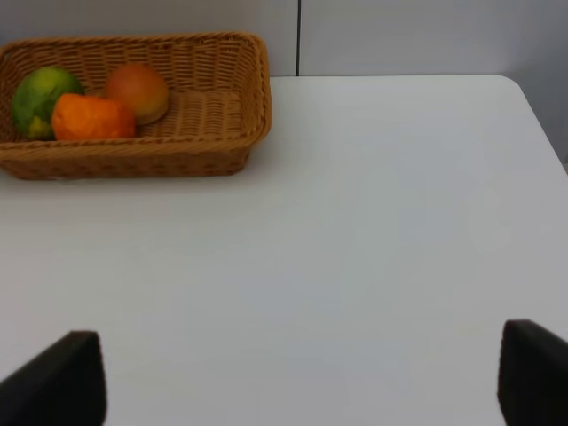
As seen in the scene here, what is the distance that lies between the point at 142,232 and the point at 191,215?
0.047 meters

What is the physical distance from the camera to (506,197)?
1.729ft

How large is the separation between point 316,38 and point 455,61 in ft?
0.568

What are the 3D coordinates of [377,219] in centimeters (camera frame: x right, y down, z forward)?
(8.5, 0.5, 50.6)

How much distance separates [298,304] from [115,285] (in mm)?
153

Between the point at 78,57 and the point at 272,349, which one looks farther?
the point at 78,57

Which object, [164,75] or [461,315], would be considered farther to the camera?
[164,75]

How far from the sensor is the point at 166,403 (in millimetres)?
382

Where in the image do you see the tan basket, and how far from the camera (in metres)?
[133,159], 0.508 metres

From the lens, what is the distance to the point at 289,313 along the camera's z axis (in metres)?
0.433

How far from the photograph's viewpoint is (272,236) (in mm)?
492

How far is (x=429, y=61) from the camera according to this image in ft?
2.162

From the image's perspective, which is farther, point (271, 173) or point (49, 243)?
point (271, 173)

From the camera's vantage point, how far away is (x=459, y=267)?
0.466m

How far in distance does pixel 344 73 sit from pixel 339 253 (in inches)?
11.21

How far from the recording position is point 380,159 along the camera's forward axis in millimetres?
566

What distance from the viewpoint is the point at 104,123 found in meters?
0.521

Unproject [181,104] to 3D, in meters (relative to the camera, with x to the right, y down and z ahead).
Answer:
(-0.120, -0.126, 0.621)
